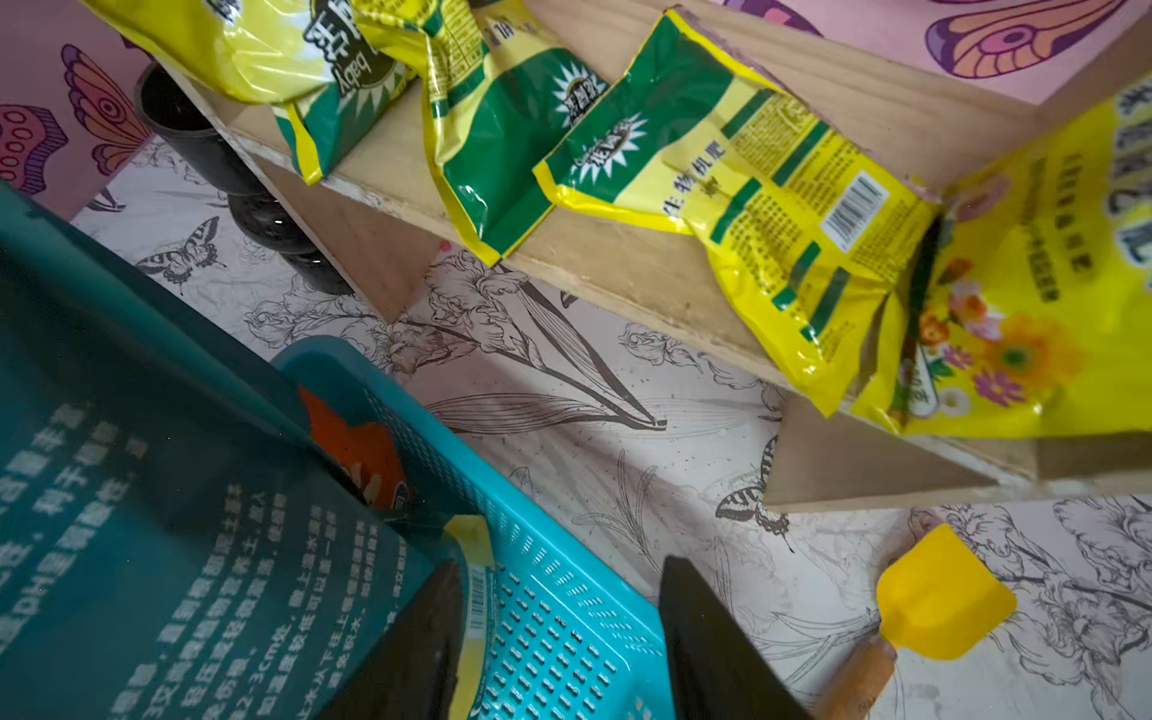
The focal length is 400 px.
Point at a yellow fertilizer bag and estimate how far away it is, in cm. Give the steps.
Position in the image: (698, 151)
Edge pixels: (605, 94), (879, 307)
Size in the image = sqrt((879 - 605)^2 + (307 - 94)^2) = 347 px
Physical size ≈ 14.1 cm
Depth = focal length * physical size / size in the image = 400 * 14.1 / 347 = 16.3 cm
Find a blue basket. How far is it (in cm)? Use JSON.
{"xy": [578, 661], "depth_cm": 30.2}
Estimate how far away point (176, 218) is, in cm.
43.6
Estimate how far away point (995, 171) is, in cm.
15.6
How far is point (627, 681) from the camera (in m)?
0.297
